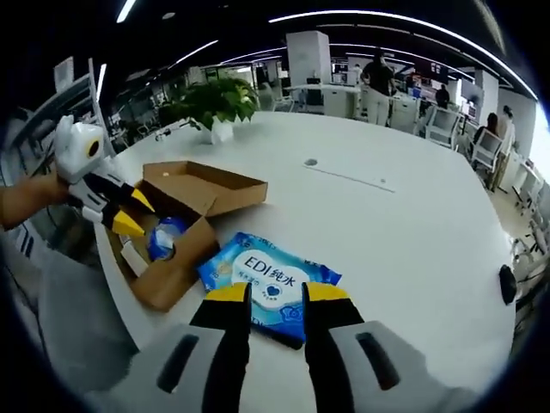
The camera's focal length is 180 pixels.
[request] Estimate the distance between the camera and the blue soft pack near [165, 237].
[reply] Approximately 26.0 cm.
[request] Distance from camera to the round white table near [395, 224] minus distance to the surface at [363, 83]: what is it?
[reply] Approximately -172.3 cm.
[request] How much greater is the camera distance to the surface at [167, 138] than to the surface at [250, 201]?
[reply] Approximately 71.3 cm.
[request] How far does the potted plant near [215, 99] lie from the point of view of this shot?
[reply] Approximately 58.1 cm.
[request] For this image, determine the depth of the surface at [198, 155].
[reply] Approximately 66.8 cm.
